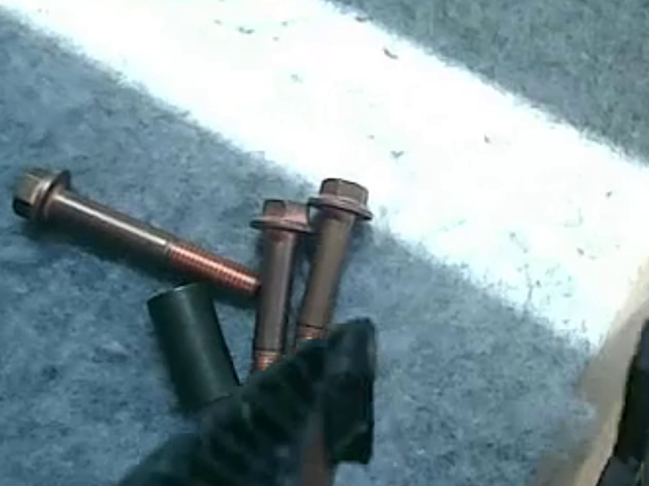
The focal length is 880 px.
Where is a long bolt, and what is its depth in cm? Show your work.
Location: (44, 200)
Endpoints: (15, 183), (243, 264)
Size in the image = √((243 − 15)² + (264 − 183)²) = 242 px
True size ≈ 6.8 cm
Distance from the camera = focal length × true size / size in the image = 880 × 6.8 / 242 = 24.7 cm
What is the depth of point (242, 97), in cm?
28.6
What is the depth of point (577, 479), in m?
0.223
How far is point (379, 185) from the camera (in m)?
0.285
